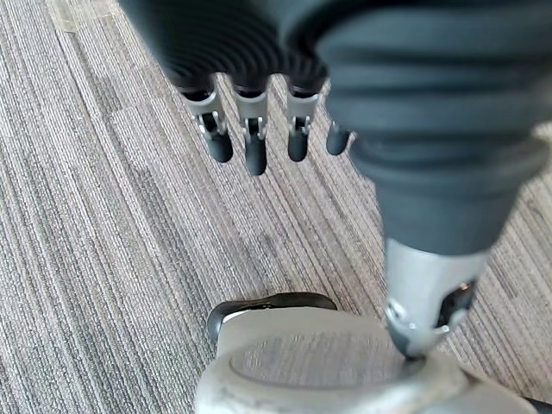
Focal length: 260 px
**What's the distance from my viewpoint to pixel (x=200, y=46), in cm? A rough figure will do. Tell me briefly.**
7 centimeters from the camera.

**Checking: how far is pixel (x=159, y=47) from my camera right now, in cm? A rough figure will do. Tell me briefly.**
Close to 7 centimeters.

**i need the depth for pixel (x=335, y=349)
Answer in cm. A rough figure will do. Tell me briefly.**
11 centimeters from the camera.

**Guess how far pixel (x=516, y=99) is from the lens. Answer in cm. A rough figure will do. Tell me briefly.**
Its depth is about 4 centimeters.

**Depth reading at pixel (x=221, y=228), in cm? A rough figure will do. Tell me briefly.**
Somewhere near 40 centimeters.

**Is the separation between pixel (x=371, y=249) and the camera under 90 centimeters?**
Yes.

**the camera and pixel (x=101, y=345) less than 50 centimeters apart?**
Yes.

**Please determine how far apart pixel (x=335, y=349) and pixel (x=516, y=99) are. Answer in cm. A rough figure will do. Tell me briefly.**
Straight line: 11 centimeters.

